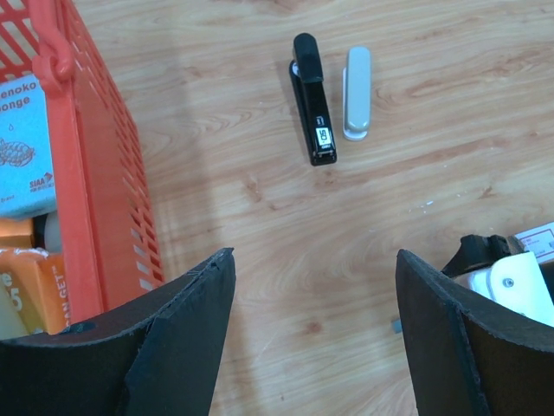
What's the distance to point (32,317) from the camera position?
~28.4 cm.

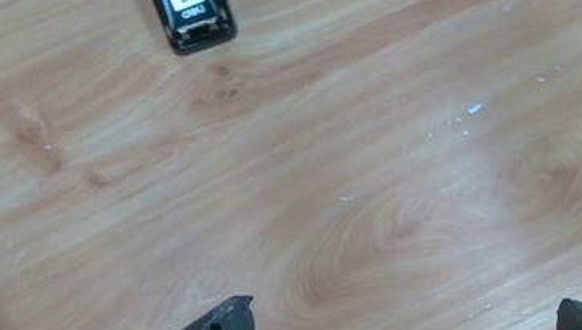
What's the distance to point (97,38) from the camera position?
~35.2 cm.

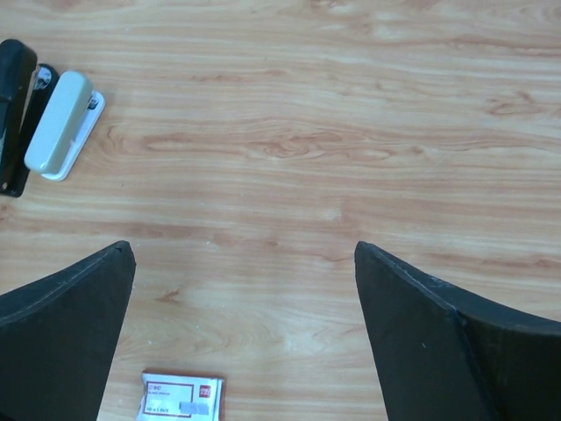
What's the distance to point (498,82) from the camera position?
~43.7 cm.

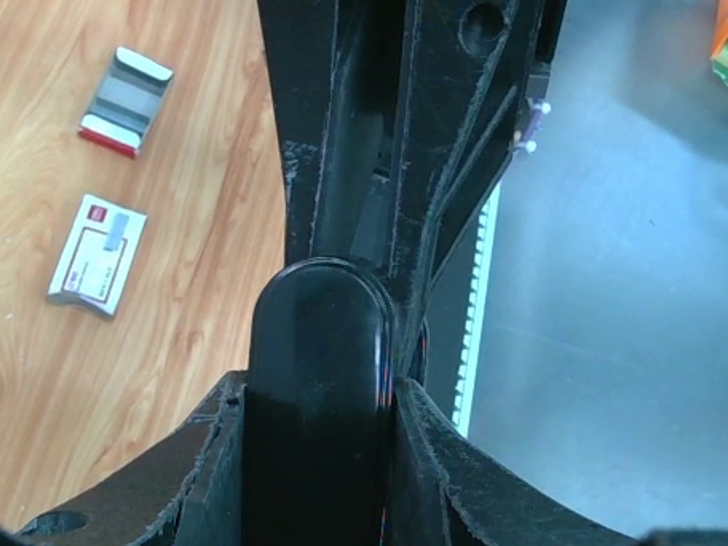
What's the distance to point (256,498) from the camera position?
~12.2 cm.

